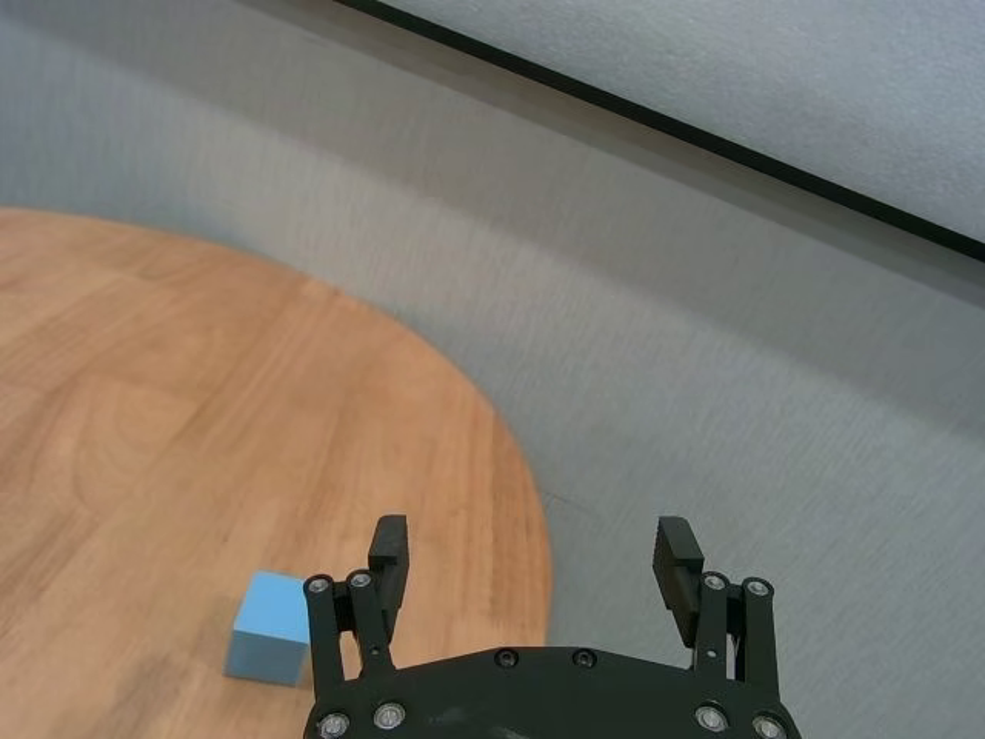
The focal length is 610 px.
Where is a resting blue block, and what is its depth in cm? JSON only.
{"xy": [268, 647], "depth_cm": 24.0}
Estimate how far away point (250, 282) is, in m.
0.548
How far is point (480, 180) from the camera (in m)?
0.520
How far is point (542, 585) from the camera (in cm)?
35.0
